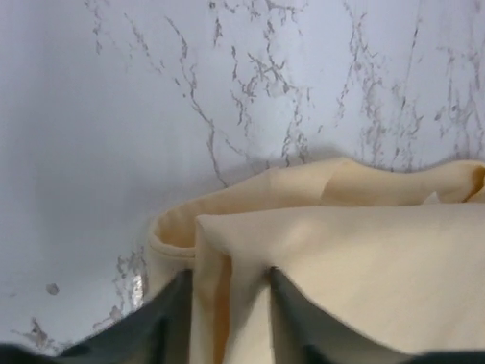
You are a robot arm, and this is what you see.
How far forward until the jaws are level with the cream cloth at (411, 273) in centimeters?
3.2 centimeters.
Lateral offset direction of the cream cloth relative to the TCP: left or right?
Right.
